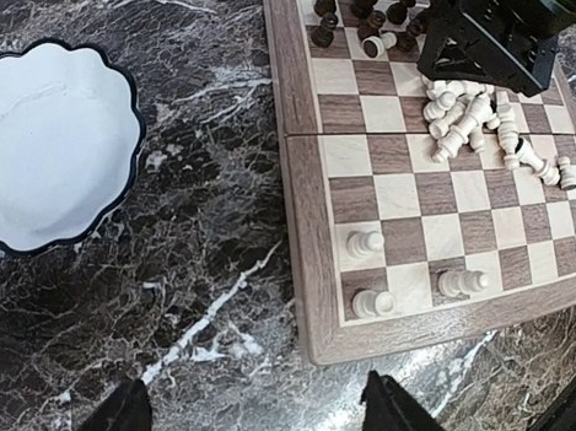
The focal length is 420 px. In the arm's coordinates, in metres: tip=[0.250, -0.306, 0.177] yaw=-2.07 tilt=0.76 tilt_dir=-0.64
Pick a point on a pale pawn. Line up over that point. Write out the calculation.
Pale pawn: at (543, 168)
Where the gripper would land: (220, 349)
Error right in the picture ≈ 0.244 m
Error up in the picture ≈ 0.112 m
Picture right, in the arm's axes = (cos(yaw), sin(yaw)) = (cos(-2.07), sin(-2.07)) = (-0.479, -0.878)
Picture up, in the arm's axes = (-sin(yaw), cos(yaw)) = (0.878, -0.479)
Move = error right · picture right + error up · picture up = 0.244 · (-0.479, -0.878) + 0.112 · (0.878, -0.479) = (-0.019, -0.268) m
New position = tip + move = (0.250, -0.306) + (-0.019, -0.268) = (0.231, -0.574) m
Distance to move = √((-0.019)² + (-0.268)²) = 0.269 m
Lined up already (within 0.02 m)? 0.269 ≥ 0.02, so no
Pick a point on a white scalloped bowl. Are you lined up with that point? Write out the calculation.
White scalloped bowl: at (41, 144)
Where the gripper would land: (220, 349)
Error right in the picture ≈ -0.125 m
Error up in the picture ≈ 0.130 m
Picture right, in the arm's axes = (cos(yaw), sin(yaw)) = (cos(-2.07), sin(-2.07)) = (-0.479, -0.878)
Picture up, in the arm's axes = (-sin(yaw), cos(yaw)) = (0.878, -0.479)
Move = error right · picture right + error up · picture up = -0.125 · (-0.479, -0.878) + 0.130 · (0.878, -0.479) = (0.174, 0.047) m
New position = tip + move = (0.250, -0.306) + (0.174, 0.047) = (0.424, -0.259) m
Distance to move = √(0.174² + 0.047²) = 0.180 m
Lined up (within 0.02 m)? 0.180 ≥ 0.02, so no
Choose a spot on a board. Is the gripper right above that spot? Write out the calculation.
Board: at (360, 172)
Where the gripper would land: (220, 349)
Error right in the picture ≈ 0.087 m
Error up in the picture ≈ 0.109 m
Picture right, in the arm's axes = (cos(yaw), sin(yaw)) = (cos(-2.07), sin(-2.07)) = (-0.479, -0.878)
Picture up, in the arm's axes = (-sin(yaw), cos(yaw)) = (0.878, -0.479)
Move = error right · picture right + error up · picture up = 0.087 · (-0.479, -0.878) + 0.109 · (0.878, -0.479) = (0.054, -0.129) m
New position = tip + move = (0.250, -0.306) + (0.054, -0.129) = (0.304, -0.435) m
Distance to move = √(0.054² + (-0.129)²) = 0.140 m
Lined up (within 0.02 m)? 0.140 ≥ 0.02, so no
